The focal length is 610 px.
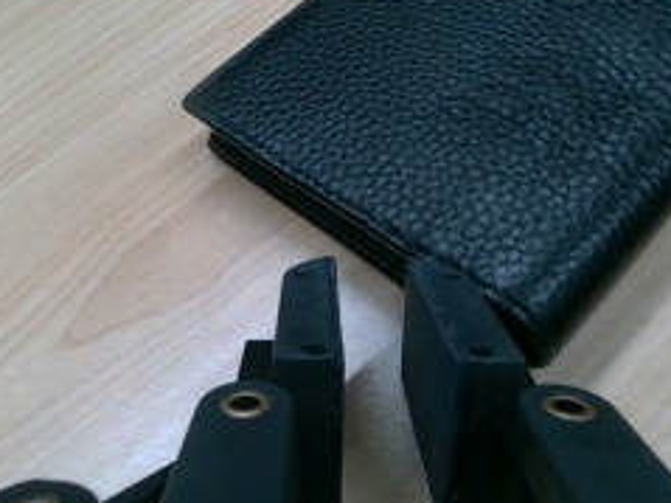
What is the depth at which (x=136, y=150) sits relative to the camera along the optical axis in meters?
0.156

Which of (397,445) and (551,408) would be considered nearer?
(551,408)

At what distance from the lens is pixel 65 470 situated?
0.368 feet

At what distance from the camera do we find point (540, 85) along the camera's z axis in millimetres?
116

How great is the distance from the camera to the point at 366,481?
0.340ft

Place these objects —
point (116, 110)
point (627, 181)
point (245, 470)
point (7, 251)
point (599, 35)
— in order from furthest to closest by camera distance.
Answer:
point (116, 110)
point (7, 251)
point (599, 35)
point (627, 181)
point (245, 470)

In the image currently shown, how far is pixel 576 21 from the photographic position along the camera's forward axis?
128mm

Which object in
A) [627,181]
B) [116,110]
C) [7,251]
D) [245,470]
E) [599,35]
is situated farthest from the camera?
[116,110]

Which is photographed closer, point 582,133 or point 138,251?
point 582,133

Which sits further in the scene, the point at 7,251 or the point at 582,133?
the point at 7,251

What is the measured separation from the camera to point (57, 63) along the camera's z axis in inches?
7.19

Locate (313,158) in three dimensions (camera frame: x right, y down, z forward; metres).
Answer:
(-0.004, -0.017, 0.117)

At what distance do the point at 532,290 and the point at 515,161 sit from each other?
24mm

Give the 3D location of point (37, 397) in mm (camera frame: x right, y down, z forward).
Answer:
(-61, 30, 121)

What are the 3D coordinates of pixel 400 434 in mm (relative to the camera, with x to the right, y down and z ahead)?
(11, 32, 107)

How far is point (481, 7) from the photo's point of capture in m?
0.140

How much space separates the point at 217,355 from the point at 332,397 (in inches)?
2.07

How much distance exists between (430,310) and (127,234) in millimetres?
86

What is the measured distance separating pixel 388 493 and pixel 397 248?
4.1 cm

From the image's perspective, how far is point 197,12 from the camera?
7.27 inches

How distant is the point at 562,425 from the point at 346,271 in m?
0.055

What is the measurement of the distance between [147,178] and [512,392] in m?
0.109

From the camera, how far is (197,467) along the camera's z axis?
0.059m
